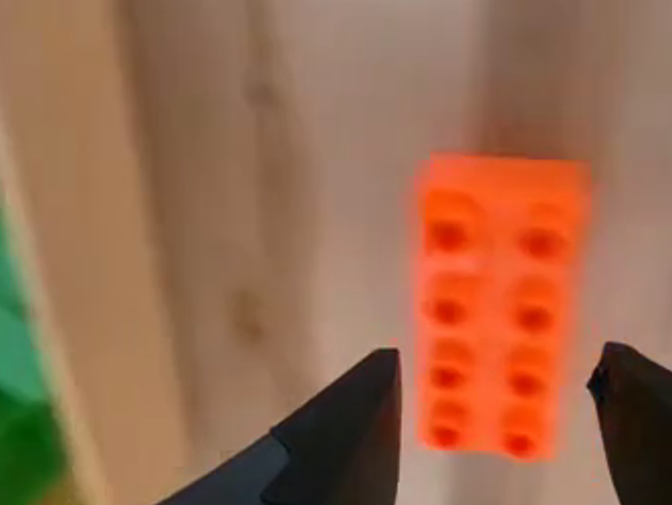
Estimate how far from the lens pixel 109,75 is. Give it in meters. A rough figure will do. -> 0.14 meters
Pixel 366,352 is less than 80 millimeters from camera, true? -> no
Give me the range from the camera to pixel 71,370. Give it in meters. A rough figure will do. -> 0.13 meters
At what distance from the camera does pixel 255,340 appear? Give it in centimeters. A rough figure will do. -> 17 centimeters
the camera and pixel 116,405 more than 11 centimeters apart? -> yes
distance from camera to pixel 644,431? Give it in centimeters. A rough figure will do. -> 8 centimeters
